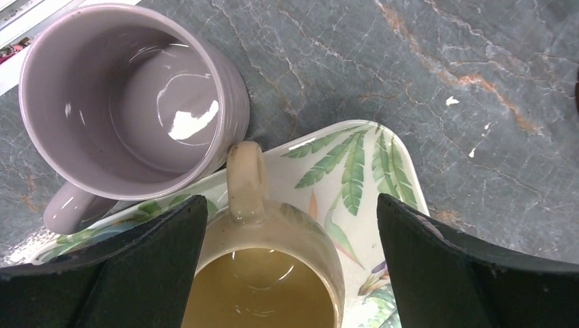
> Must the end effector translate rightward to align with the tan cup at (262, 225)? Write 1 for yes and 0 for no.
0
